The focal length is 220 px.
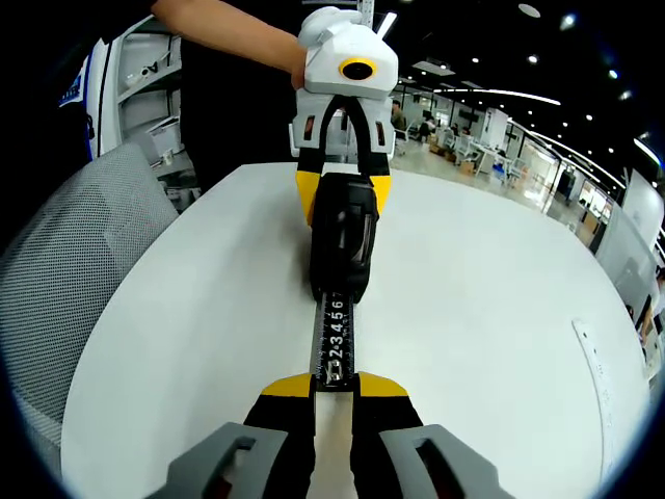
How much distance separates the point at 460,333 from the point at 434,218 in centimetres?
20.7

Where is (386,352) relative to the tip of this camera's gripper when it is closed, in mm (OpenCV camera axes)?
(31, -1, 15)

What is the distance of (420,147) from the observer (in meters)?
4.516

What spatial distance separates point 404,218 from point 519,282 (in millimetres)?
183

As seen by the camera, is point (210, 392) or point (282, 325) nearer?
point (210, 392)

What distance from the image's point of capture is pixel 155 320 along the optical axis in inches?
5.50

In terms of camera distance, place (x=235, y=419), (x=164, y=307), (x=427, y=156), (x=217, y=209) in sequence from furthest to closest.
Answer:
(x=427, y=156) > (x=217, y=209) > (x=164, y=307) > (x=235, y=419)

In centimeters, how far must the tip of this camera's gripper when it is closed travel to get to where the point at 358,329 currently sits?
3.7

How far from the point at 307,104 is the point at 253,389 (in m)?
0.224

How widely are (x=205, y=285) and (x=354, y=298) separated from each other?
0.137 m

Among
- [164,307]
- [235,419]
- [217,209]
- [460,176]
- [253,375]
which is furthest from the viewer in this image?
[460,176]

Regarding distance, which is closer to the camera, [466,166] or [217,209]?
[217,209]

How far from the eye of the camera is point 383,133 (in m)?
0.174

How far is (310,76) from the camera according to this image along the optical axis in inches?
4.99

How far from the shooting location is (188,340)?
133 millimetres

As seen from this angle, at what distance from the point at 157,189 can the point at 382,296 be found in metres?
0.355

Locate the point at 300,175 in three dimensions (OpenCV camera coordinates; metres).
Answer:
(-0.029, -0.076, 0.173)

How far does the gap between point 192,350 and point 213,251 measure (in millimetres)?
123

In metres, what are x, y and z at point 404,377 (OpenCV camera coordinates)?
(0.045, 0.074, 0.125)

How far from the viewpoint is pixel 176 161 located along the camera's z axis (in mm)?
998

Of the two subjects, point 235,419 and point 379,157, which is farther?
point 379,157

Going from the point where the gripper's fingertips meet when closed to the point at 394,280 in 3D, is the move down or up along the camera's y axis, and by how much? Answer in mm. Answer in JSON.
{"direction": "up", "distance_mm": 48}

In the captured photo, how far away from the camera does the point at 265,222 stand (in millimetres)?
267

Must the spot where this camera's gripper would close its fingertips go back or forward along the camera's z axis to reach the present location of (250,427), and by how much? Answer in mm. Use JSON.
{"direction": "back", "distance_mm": 73}

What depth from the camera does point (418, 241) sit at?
0.253m

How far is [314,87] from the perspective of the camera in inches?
5.49

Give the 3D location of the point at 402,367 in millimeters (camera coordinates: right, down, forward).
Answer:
(45, 69, 131)
